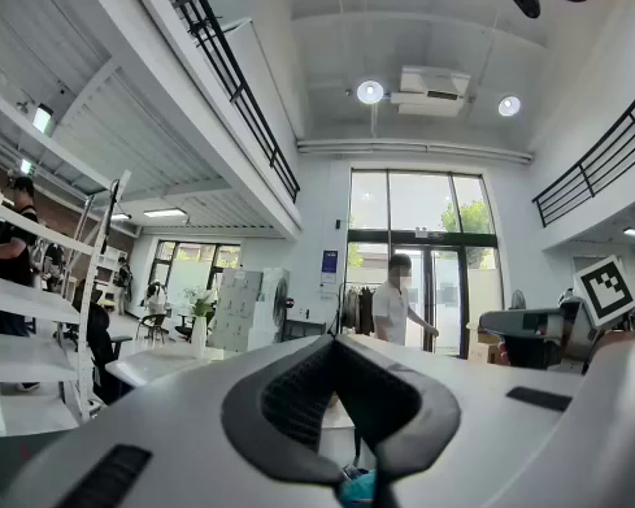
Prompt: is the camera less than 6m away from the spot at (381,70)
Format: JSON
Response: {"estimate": true}

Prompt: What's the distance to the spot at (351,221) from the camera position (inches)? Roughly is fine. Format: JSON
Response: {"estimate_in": 174}

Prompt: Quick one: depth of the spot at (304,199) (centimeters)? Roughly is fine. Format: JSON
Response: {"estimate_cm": 457}

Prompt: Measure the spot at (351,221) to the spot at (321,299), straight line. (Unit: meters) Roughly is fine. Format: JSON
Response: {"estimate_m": 1.88}

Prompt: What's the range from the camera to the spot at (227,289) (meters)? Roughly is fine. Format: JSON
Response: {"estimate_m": 3.85}

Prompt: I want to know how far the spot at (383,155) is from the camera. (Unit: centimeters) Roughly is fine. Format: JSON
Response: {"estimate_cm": 444}

